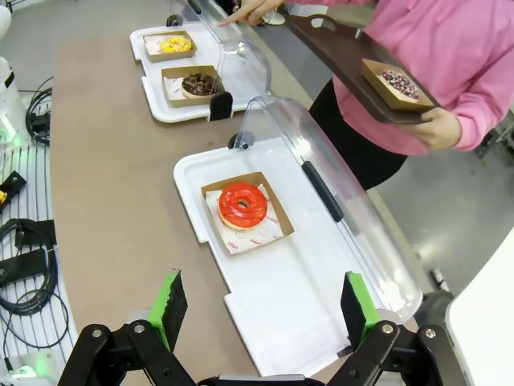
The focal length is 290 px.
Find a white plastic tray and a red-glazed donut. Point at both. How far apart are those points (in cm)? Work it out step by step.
White plastic tray: at (284, 285), depth ≈ 49.3 cm
Red-glazed donut: at (243, 204), depth ≈ 53.3 cm
Difference in the image plane ≈ 15.8 cm
Depth difference = 53.3 - 49.3 = 4.0 cm
Distance = sqrt(difference in the image plane^2 + depth difference^2) = sqrt(15.8^2 + 4.0^2) = 16.3 cm
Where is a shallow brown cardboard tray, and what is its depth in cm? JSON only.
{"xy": [156, 58], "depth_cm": 71.5}
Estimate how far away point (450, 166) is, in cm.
237.6
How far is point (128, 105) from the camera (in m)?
0.63
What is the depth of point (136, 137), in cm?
59.0
